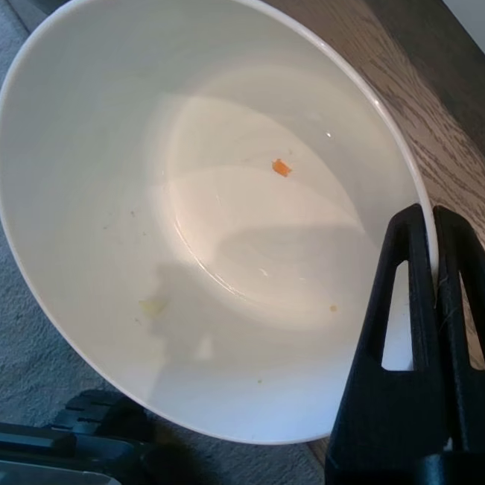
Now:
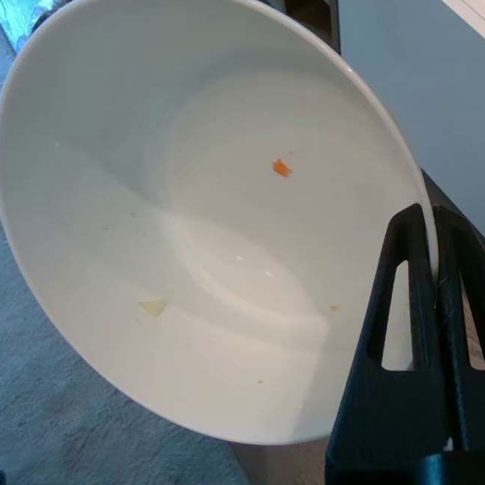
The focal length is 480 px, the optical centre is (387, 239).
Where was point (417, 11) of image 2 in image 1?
out of view
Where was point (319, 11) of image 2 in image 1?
out of view
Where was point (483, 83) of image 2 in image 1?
out of view
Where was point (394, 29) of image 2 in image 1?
out of view
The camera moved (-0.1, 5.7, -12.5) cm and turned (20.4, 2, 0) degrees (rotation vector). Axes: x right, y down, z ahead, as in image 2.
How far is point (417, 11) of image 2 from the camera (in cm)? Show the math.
Match in image 1: out of view, so can't triangulate
Depth ~ 55.5 cm
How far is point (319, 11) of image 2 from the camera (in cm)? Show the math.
Match in image 1: out of view, so can't triangulate
Depth ~ 87.4 cm
